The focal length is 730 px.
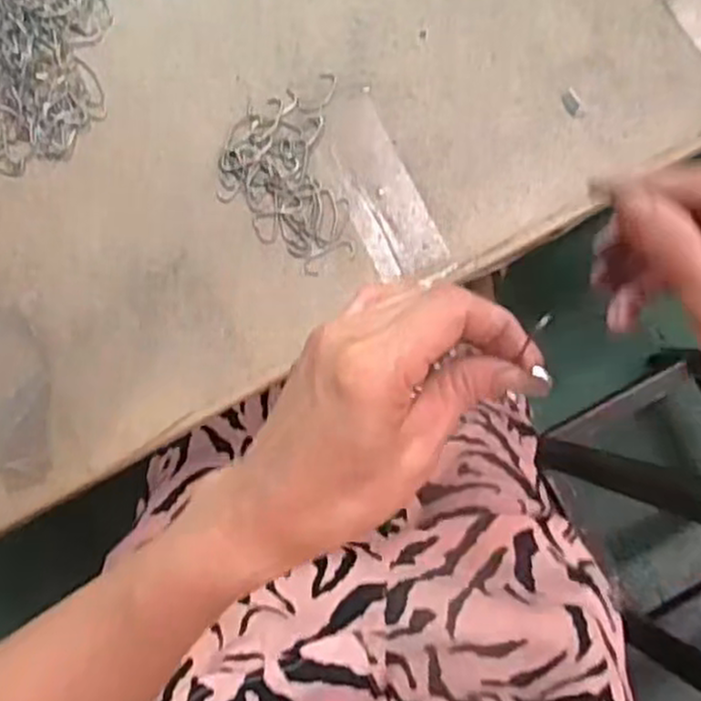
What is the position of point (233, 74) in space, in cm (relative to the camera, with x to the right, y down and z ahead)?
(-7.6, -17.8, 44.2)

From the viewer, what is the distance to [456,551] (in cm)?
61.2

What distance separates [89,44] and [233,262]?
174mm

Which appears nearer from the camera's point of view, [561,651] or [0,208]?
[0,208]

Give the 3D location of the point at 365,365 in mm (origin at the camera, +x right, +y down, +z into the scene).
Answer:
(4, 3, 250)

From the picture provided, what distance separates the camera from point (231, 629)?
49.7cm

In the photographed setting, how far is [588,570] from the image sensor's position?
63.8 cm

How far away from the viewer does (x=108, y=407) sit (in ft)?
1.411

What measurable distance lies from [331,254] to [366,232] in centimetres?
2.5

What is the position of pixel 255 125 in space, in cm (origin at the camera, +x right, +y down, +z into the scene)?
(-6.1, -14.4, 44.1)

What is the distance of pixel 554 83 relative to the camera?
0.452m

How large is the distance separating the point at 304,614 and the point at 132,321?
0.735ft

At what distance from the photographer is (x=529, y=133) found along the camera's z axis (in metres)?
0.449

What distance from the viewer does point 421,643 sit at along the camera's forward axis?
0.489m

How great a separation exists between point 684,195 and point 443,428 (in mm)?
125

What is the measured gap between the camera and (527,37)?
45.5 cm

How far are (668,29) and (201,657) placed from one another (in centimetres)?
49.7

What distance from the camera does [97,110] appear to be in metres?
0.436

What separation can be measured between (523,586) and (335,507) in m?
0.358
